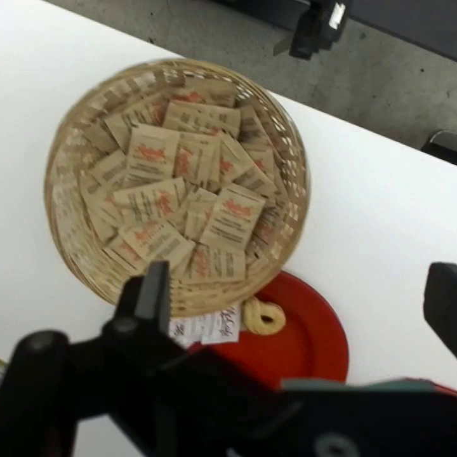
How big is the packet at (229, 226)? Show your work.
True size ≈ 6.1 cm
Edge pixels: (220, 248), (246, 189)
Size in pixels = √((246 - 220)² + (248 - 189)²) = 64 px
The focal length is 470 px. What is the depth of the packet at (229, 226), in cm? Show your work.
Distance from the camera = focal length · true size / size in pixels = 470 · 6.1 / 64 = 44.8 cm
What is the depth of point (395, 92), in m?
1.340
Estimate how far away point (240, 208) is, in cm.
42.9
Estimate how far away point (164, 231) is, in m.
0.441
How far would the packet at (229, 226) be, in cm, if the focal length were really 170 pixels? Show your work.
Distance from the camera = focal length · true size / size in pixels = 170 · 6.1 / 64 = 16.2 cm
